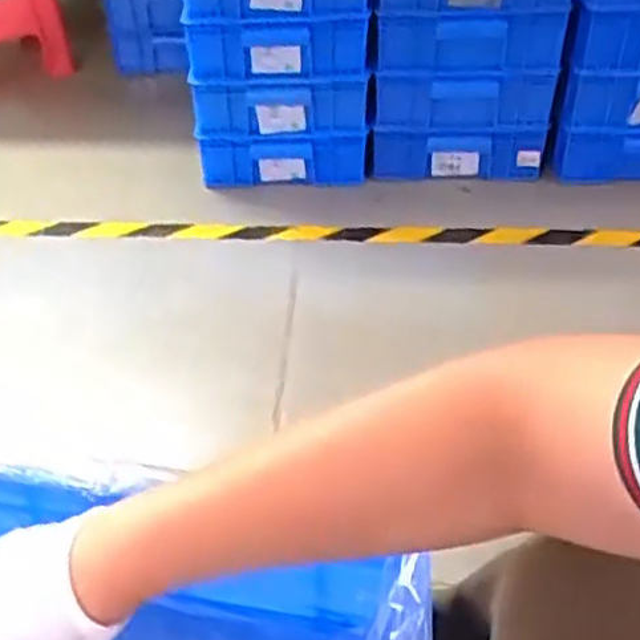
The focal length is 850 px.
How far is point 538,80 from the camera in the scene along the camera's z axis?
1.349m

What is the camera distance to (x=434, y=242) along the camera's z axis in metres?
1.339

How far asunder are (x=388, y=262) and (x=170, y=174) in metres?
0.428

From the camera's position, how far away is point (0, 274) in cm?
135.4

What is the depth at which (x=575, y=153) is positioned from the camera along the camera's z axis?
4.707 ft

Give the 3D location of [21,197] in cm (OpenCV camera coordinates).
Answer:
(-50.4, -20.8, 139.7)

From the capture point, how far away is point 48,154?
1.444 m

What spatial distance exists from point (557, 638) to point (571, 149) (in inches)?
45.73

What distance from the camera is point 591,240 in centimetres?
135.5

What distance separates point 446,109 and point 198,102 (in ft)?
1.321

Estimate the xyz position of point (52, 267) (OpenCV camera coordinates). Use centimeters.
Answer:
(-43.4, -8.6, 134.9)

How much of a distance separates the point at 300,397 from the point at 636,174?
702mm

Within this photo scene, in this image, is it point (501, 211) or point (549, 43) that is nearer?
point (549, 43)

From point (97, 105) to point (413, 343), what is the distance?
925 mm

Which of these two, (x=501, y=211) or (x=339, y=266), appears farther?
(x=501, y=211)

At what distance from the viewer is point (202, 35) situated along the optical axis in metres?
1.257

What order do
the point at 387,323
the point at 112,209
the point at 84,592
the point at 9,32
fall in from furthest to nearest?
the point at 9,32 → the point at 112,209 → the point at 387,323 → the point at 84,592

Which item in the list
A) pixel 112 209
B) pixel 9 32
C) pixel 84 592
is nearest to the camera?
pixel 84 592

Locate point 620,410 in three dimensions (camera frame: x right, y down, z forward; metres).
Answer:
(0.111, 0.033, 0.326)

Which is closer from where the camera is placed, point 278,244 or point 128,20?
point 278,244

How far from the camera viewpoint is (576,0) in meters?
1.258

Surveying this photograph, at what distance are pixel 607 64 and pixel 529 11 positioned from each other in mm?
163

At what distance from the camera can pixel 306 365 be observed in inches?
48.80
